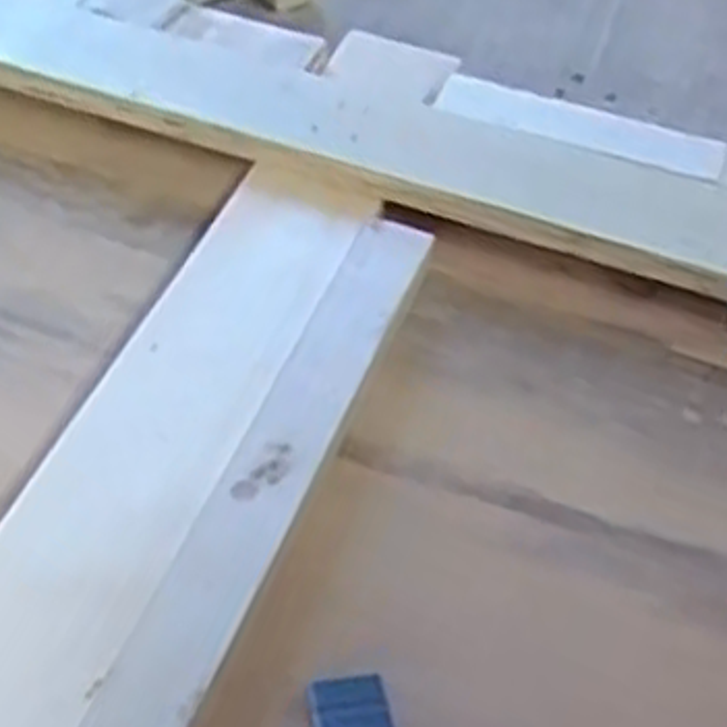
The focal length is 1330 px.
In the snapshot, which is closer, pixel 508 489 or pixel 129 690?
pixel 129 690

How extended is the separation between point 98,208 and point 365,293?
152mm

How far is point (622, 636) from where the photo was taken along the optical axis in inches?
21.10

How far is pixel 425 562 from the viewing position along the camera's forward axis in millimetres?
549

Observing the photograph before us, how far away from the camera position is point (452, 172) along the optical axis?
0.679m

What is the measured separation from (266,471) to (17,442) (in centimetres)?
11.0

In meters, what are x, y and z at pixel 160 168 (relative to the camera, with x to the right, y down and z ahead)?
(-0.106, -0.101, 0.685)

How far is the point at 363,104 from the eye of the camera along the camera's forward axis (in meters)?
0.715

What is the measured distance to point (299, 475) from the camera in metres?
0.535

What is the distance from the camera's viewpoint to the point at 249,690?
481mm

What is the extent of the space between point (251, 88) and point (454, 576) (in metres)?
0.297

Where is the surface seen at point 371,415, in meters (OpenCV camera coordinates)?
(0.004, 0.023, 0.595)

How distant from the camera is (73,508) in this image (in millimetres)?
520

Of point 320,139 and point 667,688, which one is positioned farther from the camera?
point 320,139

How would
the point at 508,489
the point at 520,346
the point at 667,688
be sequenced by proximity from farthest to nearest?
the point at 520,346, the point at 508,489, the point at 667,688

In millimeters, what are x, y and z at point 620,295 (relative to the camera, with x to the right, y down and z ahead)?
(127, -34, 663)

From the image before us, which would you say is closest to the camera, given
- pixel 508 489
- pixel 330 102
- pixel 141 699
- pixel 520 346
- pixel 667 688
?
pixel 141 699

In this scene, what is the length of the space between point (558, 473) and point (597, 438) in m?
0.031

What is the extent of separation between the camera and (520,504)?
575 mm

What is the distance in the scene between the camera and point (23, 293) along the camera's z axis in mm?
625

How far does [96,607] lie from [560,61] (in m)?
0.493

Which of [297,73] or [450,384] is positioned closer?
[450,384]

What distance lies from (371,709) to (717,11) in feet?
1.952
